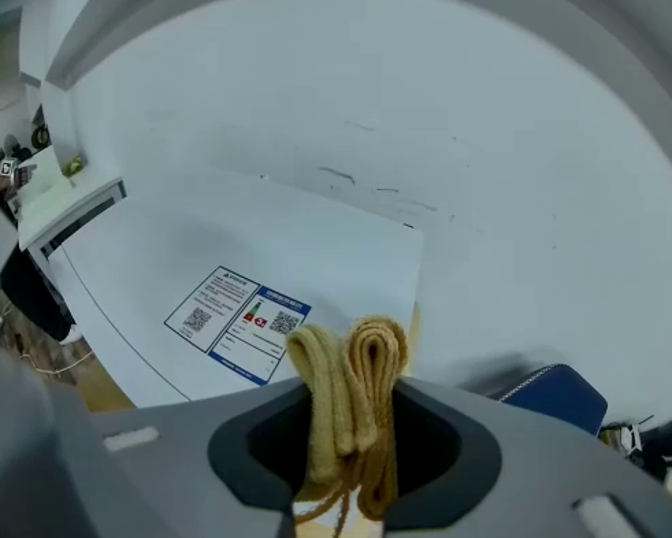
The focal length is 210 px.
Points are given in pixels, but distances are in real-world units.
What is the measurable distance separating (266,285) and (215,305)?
0.139 feet

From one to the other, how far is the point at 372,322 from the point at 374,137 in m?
0.34

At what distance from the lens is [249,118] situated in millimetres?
381

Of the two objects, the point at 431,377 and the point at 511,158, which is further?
the point at 431,377

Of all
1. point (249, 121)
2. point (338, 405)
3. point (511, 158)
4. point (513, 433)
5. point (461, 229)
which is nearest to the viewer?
point (513, 433)

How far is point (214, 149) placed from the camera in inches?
18.34

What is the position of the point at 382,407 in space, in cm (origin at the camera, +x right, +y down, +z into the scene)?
(1.9, 6.1, 7.8)

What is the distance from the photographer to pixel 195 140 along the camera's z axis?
469 mm

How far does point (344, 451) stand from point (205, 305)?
13.7cm

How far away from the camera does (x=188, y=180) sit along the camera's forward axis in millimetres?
294

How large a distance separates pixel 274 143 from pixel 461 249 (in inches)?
17.59

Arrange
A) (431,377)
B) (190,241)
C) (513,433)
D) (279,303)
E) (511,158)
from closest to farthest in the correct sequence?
1. (513,433)
2. (279,303)
3. (190,241)
4. (511,158)
5. (431,377)

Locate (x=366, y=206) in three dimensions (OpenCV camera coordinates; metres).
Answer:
(0.059, -0.128, 0.405)

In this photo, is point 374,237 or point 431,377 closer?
point 374,237

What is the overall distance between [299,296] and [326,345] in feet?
0.26

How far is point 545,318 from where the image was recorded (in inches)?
14.32

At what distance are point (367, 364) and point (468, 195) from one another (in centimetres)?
35.8

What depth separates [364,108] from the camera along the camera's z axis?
29.7 centimetres

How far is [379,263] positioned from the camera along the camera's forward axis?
204 millimetres

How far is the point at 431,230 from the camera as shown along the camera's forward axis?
37.7cm

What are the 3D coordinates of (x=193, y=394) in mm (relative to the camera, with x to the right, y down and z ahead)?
(-87, 74, 101)

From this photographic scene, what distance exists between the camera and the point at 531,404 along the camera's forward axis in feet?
1.11
